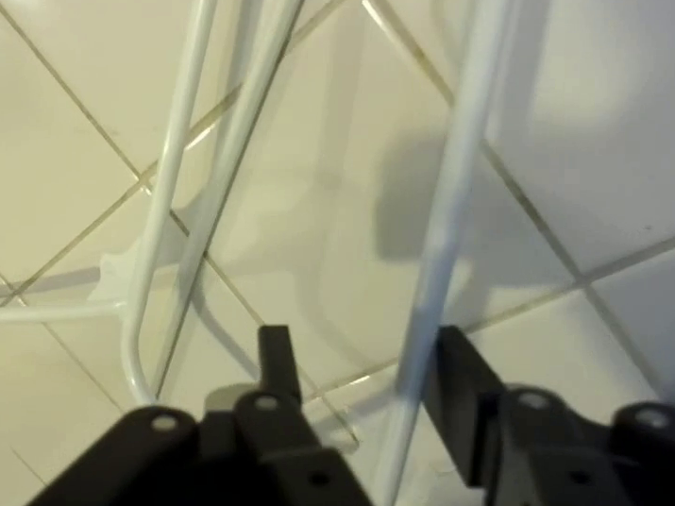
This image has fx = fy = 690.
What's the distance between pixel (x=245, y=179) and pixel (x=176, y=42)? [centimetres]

roughly 5.3 centimetres

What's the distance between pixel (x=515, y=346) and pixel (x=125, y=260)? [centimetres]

roughly 16.0 centimetres

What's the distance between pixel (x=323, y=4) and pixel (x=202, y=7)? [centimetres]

roughly 4.1 centimetres

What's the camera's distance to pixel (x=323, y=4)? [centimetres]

roughly 21.2 centimetres

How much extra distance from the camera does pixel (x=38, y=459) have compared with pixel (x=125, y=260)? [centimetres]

roughly 10.5 centimetres

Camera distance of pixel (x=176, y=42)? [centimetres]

roughly 23.3 centimetres

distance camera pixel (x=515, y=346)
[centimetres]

roughly 24.6 centimetres

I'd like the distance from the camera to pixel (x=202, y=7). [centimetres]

roughly 22.3 centimetres

